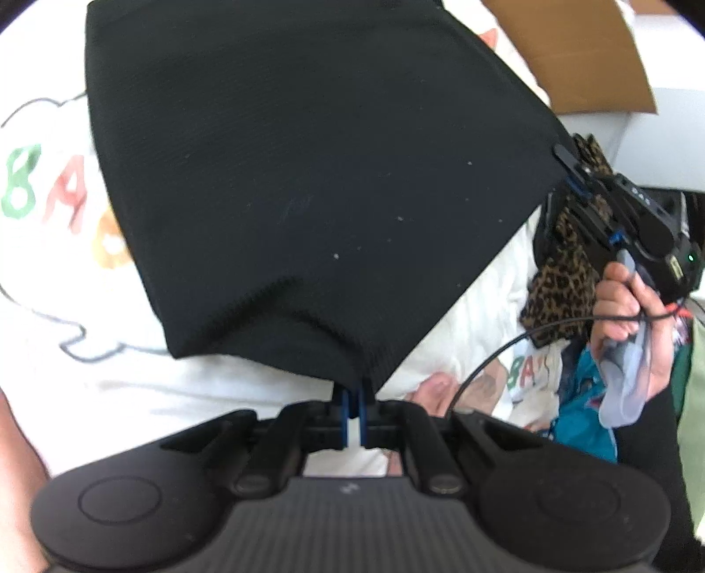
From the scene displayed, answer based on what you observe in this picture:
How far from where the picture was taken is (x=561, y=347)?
44.1cm

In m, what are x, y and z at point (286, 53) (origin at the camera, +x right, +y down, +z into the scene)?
(-0.037, -0.148, 0.146)

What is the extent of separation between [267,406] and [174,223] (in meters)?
0.108

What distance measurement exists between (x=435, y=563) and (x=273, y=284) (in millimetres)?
135

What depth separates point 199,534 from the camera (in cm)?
3.9

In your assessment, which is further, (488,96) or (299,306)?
(488,96)

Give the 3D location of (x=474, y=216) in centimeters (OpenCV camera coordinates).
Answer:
(8.9, -6.3, 21.3)

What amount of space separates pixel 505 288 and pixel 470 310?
0.211ft

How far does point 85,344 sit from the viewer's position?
120 millimetres

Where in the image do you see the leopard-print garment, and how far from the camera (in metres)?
[560,282], 0.334 metres

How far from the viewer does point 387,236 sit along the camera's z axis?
0.607ft

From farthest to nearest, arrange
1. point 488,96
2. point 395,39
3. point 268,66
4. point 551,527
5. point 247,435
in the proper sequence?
point 488,96
point 395,39
point 268,66
point 247,435
point 551,527

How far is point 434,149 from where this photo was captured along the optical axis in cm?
19.8

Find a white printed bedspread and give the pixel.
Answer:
(53, 273)

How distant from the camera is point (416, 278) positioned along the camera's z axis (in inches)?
7.59

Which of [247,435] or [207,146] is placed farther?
[207,146]

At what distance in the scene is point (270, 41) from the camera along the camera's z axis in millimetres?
139

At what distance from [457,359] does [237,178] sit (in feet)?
0.689

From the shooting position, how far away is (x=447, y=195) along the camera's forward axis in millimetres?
203

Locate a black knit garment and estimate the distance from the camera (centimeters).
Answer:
[309,176], 16.4 centimeters
